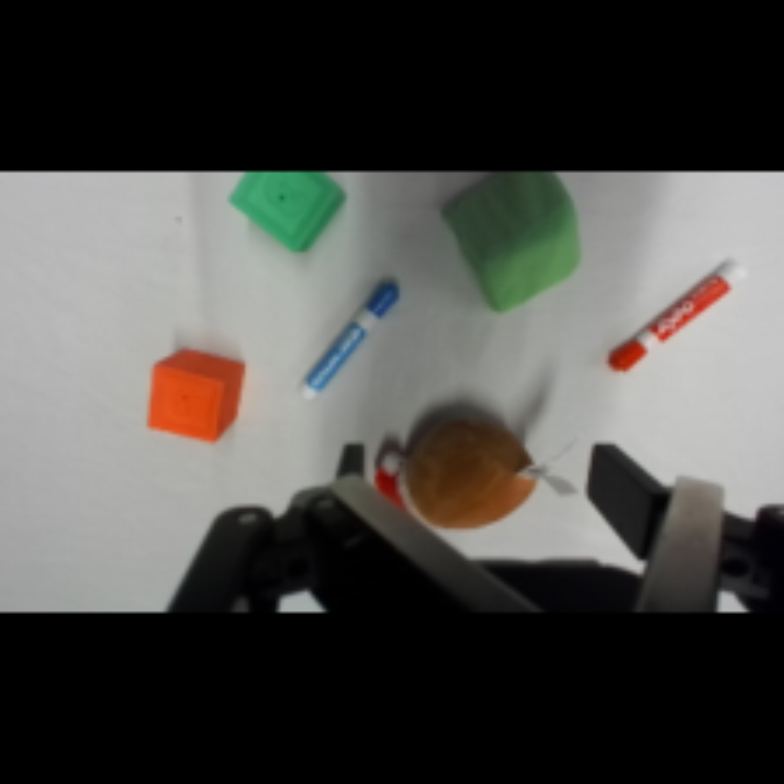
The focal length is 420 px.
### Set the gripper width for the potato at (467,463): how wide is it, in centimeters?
Roughly 10.1 cm

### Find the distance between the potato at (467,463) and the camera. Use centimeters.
Roughly 33.2 cm

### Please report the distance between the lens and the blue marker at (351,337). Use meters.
Roughly 0.355 m

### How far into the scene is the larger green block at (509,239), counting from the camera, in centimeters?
Roughly 31.8 cm

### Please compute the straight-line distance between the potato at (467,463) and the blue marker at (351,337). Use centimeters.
Roughly 14.0 cm

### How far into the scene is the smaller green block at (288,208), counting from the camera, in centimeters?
Roughly 29.6 cm

